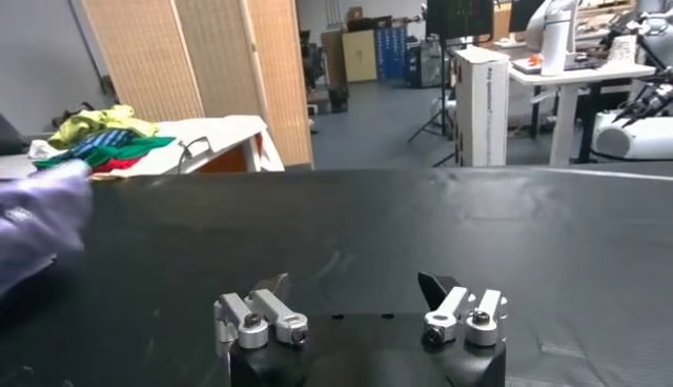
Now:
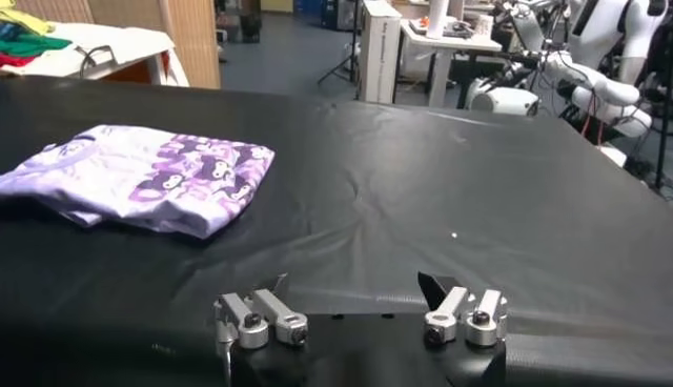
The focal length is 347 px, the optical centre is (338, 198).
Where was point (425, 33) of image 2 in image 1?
[539, 71]
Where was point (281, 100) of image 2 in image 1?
[383, 176]
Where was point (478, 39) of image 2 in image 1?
[616, 66]
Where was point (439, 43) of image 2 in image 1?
[560, 80]
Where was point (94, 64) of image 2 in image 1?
[190, 157]
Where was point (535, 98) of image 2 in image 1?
out of view
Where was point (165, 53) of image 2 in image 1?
[259, 134]
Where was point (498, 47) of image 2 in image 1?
[651, 70]
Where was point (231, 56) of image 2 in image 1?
[322, 127]
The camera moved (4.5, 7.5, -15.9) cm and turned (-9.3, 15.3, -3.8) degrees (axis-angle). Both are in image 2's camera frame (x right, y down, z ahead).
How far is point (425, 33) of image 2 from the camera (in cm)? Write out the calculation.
Match in image 1: (539, 71)
Lens distortion: small
Without the rotation = (539, 71) rotated by (9.3, -15.3, 3.8) degrees = (448, 32)
Parallax in x = 448 − 425 = 23 px
Pixels from centre = 448 − 338 = 110 px
Depth = (focal length × move right − pixels from centre × move ahead) ÷ parallax = (347 × 4.5 − 110 × (-15.9)) ÷ 23 = (1561.5 − (-1749)) ÷ 23 = 3310.5 ÷ 23 = 143.9 cm
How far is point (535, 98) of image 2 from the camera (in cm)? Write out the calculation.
Match in image 1: out of view, so can't triangulate
Estimated depth ≈ 264.4 cm
